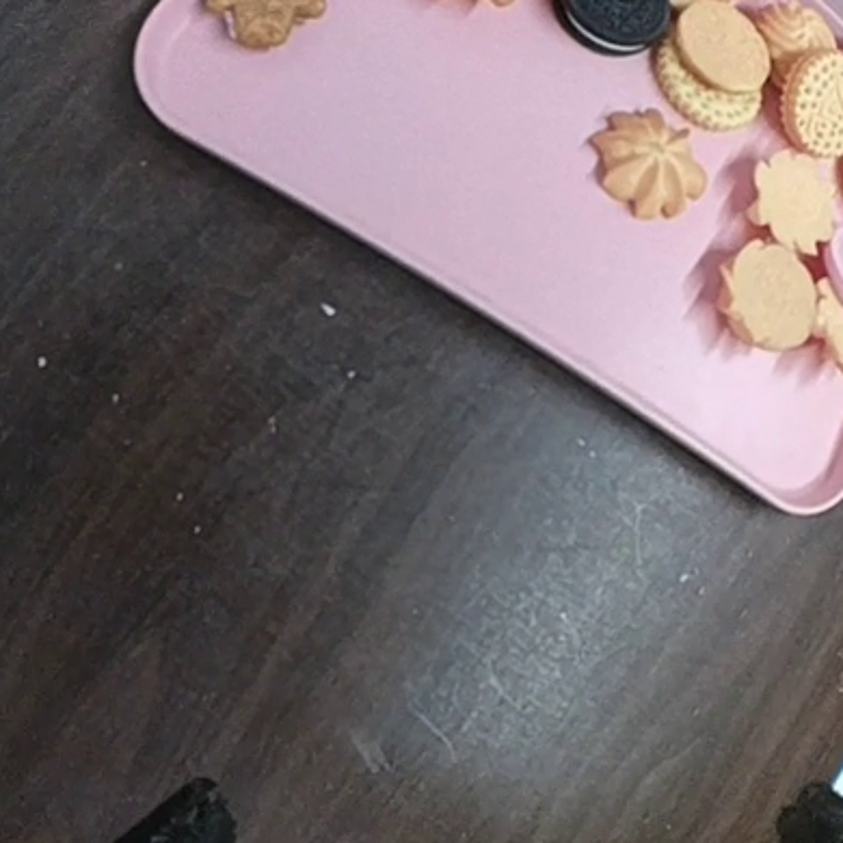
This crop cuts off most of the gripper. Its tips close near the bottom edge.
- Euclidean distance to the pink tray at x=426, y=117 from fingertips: 8.3 in
